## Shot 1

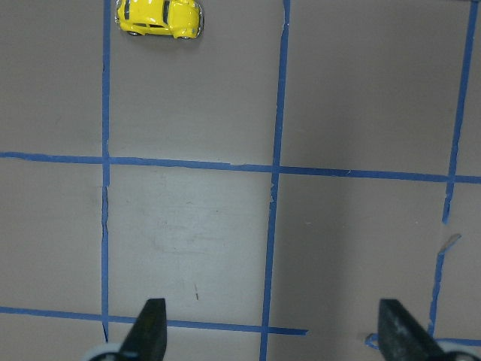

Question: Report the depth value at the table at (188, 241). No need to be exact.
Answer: Roughly 51 centimeters

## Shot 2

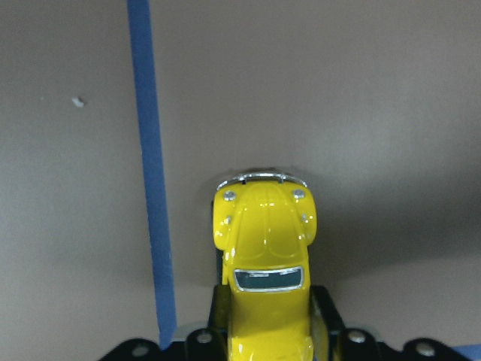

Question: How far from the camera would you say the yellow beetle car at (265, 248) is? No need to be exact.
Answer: Roughly 14 centimeters

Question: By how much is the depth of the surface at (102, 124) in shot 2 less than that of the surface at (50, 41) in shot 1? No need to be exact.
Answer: 31 centimeters

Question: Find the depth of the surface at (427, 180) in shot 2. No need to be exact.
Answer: Roughly 18 centimeters

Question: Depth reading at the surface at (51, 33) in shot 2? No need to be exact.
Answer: Roughly 16 centimeters

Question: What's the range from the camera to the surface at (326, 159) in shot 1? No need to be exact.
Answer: Roughly 48 centimeters

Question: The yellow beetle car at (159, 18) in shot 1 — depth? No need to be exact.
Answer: Roughly 44 centimeters

